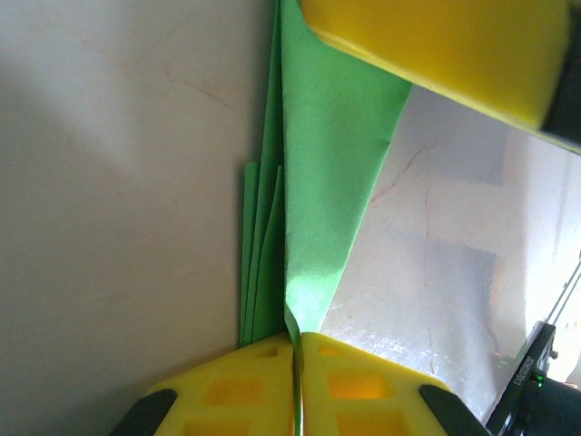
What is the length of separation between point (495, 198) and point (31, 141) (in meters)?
0.20

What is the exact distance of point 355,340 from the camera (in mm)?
120

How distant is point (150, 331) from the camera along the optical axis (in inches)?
2.69

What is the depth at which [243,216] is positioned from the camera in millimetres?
77

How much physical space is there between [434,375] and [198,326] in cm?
14.9

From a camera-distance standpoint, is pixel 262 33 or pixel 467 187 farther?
pixel 467 187

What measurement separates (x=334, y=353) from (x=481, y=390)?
0.760 ft

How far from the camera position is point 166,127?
0.207 feet

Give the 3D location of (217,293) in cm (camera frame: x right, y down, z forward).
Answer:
(-1.6, 1.7, 7.7)

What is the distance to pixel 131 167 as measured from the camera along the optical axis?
60 mm

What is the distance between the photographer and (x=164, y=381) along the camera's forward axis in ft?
0.23

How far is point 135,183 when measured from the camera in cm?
6.1

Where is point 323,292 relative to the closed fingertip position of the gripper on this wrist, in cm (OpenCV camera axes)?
(0.7, -1.5, 0.1)

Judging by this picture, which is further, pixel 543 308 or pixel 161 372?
pixel 543 308

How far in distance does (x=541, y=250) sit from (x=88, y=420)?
1.131 feet

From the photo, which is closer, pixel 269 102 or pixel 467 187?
pixel 269 102

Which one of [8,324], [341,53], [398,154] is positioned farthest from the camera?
[398,154]

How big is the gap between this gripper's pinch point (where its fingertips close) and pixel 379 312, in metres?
0.05

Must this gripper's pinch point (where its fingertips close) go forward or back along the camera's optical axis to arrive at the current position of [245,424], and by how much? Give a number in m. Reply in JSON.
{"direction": "back", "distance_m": 0.036}

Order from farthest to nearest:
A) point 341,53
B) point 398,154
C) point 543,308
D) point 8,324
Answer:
point 543,308, point 398,154, point 341,53, point 8,324

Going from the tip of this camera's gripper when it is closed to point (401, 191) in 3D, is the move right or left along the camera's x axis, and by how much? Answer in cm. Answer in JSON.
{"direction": "right", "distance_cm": 3.6}

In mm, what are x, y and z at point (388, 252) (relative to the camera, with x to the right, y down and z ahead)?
(34, 12, 124)

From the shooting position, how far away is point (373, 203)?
112mm

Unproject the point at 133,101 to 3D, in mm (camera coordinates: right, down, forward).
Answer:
(-26, -19, 59)

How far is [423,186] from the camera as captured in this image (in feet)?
0.44

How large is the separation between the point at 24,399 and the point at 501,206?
222 millimetres
